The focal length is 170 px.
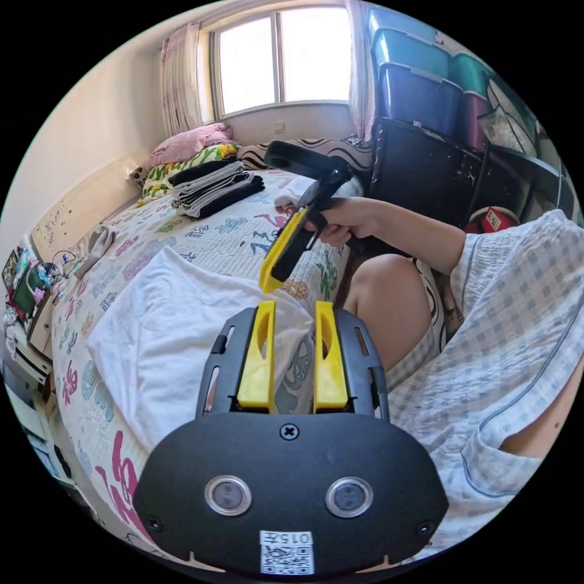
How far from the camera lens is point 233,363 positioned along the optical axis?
0.074 meters

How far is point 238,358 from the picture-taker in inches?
3.01

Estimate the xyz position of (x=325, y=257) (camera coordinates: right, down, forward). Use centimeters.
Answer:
(7.1, -9.5, 38.8)

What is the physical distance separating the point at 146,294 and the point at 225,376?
14.47 inches

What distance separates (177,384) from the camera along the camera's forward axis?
0.583ft

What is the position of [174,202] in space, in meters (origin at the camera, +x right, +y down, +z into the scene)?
(-0.453, -0.359, 0.486)

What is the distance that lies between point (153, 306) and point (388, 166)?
1.028 m

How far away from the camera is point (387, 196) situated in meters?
0.689

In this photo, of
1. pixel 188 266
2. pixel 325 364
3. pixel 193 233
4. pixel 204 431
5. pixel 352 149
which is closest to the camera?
pixel 204 431

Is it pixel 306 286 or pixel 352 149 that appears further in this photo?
pixel 352 149

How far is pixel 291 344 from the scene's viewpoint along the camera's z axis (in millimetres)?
249

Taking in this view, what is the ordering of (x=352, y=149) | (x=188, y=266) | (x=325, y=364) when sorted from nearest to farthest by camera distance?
(x=325, y=364) → (x=188, y=266) → (x=352, y=149)

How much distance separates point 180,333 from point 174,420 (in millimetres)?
129

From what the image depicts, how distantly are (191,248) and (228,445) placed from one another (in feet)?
1.486

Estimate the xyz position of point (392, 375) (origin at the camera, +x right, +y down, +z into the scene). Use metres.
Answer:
(0.178, 0.141, 0.261)

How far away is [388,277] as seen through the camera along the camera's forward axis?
267 millimetres

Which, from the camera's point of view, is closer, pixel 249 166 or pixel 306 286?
pixel 306 286

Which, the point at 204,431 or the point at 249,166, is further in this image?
the point at 249,166

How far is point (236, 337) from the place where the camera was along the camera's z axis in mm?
87

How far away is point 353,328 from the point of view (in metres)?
0.093

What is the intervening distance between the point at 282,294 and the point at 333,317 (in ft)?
0.594

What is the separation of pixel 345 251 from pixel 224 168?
0.545 m

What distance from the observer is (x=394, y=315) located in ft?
0.852
